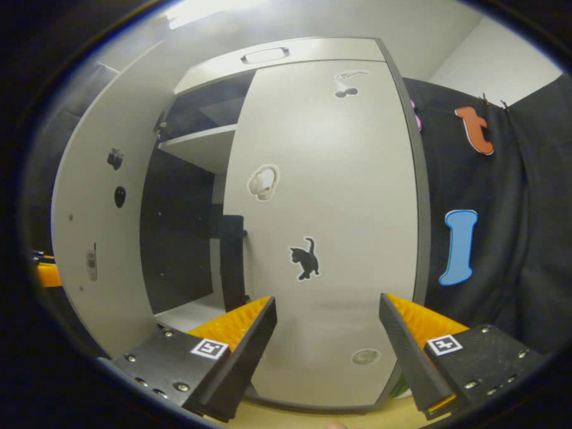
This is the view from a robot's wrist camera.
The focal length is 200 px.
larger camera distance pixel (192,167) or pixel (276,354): pixel (192,167)
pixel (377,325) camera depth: 201mm
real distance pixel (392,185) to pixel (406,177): 23mm
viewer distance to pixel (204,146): 397mm
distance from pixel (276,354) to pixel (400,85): 522mm
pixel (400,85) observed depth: 221mm
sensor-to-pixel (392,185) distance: 211mm
